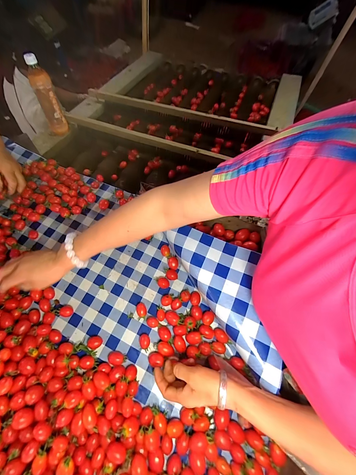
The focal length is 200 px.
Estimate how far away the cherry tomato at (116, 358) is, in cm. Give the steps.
Opposite edges: (107, 358), (124, 358)
Actual size ≈ 3.4 cm
Apparent size = 124 - 107 = 17 px
Depth = focal length · actual size / apparent size = 200 · 3.4 / 17 = 40.0 cm
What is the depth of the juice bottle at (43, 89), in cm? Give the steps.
Opposite edges: (27, 52), (64, 135)
Actual size ≈ 29.7 cm
Apparent size = √((64 - 27)² + (135 - 52)²) = 91 px
Depth = focal length · actual size / apparent size = 200 · 29.7 / 91 = 65.3 cm
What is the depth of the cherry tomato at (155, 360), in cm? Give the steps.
Opposite edges: (154, 351), (154, 367)
Actual size ≈ 3.3 cm
Apparent size = 367 - 351 = 16 px
Depth = focal length · actual size / apparent size = 200 · 3.3 / 16 = 41.2 cm
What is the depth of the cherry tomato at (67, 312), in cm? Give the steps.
Opposite edges: (59, 311), (73, 311)
Actual size ≈ 3.3 cm
Apparent size = 73 - 59 = 14 px
Depth = focal length · actual size / apparent size = 200 · 3.3 / 14 = 47.1 cm
